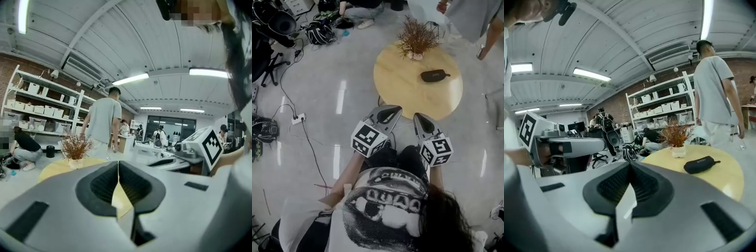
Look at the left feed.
The image puts the round pale-wood bench at pixel (55,170) at a depth of 0.30 m.
The image puts the small white pot at pixel (76,163) at a depth of 0.39 m.
The image puts the surface at (140,66) at a depth of 1.80 m.
